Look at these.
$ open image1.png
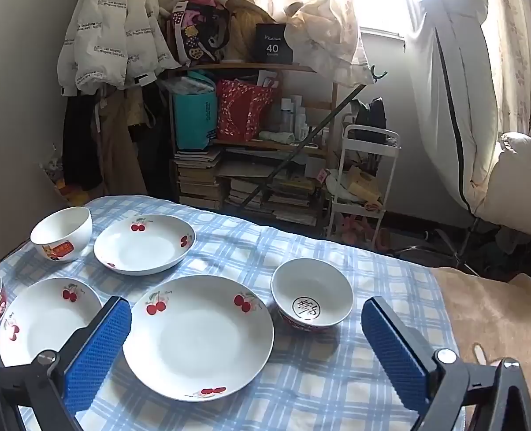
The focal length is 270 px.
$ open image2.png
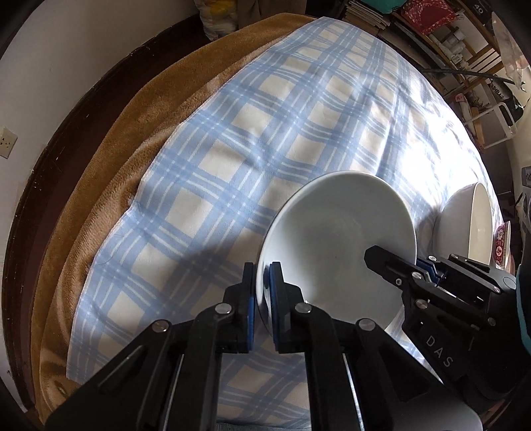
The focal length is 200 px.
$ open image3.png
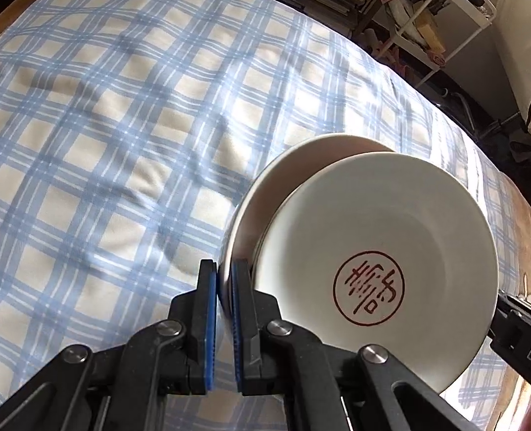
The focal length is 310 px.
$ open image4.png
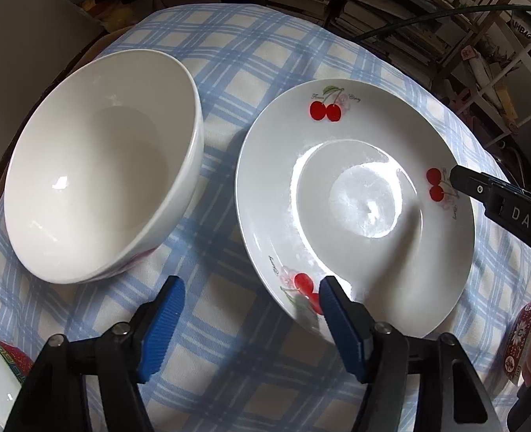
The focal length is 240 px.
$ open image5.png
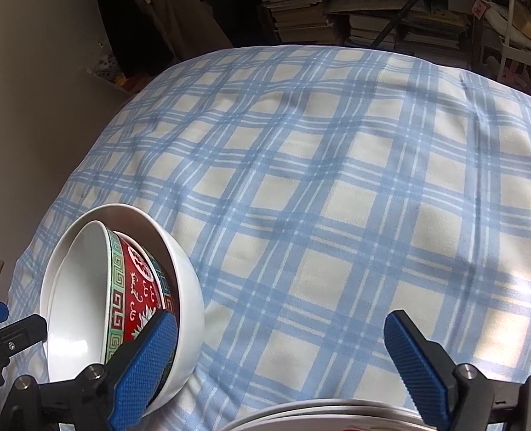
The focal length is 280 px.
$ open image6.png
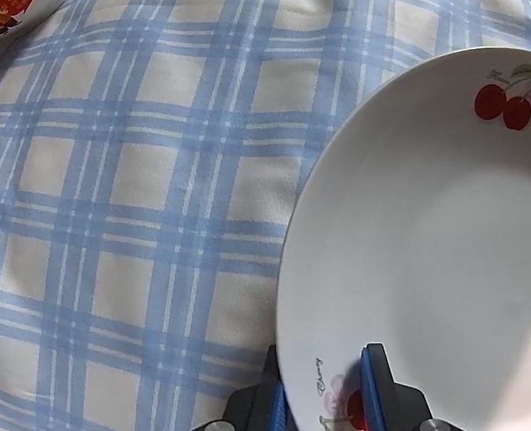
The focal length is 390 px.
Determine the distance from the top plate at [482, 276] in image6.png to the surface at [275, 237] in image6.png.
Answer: 3.2 in
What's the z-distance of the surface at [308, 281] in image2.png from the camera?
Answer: 5.6 in
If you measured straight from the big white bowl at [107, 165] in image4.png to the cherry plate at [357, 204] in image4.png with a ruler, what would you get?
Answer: 7.0 in
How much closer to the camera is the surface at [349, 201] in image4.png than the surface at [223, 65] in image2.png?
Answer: 3.4 in
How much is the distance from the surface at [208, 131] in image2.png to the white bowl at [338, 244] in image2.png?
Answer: 5.5 in
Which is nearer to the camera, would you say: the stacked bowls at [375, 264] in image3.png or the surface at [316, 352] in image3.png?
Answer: the surface at [316, 352] in image3.png
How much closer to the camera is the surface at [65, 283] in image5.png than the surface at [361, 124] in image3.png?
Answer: 6.8 in
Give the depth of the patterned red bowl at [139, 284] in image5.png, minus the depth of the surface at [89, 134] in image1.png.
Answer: -32.7 in
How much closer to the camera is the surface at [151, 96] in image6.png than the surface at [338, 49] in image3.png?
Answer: 7.3 in
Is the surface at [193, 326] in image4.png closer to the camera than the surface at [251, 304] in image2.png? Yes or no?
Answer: no
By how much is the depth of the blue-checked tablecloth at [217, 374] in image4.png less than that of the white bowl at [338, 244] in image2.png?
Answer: 1.0 in
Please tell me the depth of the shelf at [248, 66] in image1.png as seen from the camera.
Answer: 37.0 in
